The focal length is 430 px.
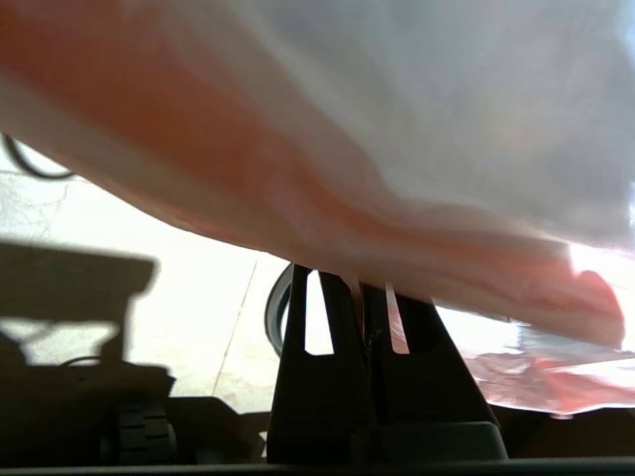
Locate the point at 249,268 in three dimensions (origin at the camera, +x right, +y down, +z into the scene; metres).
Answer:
(-0.078, 0.035, 0.490)

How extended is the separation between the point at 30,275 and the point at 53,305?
1.61 inches

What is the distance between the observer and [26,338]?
425mm

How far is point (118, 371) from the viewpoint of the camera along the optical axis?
0.49m

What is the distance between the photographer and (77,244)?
39.3cm

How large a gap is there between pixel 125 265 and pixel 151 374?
16.8 centimetres

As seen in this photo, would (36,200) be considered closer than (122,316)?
Yes

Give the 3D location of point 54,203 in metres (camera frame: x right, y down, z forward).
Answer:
(-0.226, -0.029, 0.365)

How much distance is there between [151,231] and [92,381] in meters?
0.21

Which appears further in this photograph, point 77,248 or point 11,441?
point 11,441

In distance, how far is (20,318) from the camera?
16.22 inches

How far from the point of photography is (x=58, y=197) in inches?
14.30

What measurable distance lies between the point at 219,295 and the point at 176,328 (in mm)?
64

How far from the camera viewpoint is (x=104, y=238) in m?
0.40

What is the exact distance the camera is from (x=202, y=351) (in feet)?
1.74

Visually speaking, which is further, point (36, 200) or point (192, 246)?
point (192, 246)

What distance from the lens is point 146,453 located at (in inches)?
17.71

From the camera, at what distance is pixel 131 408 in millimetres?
499

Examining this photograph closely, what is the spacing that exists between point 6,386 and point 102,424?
0.13 meters

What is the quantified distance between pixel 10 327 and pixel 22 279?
0.06 m

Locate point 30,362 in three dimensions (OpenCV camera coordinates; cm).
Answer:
(-30.1, 13.0, 44.3)
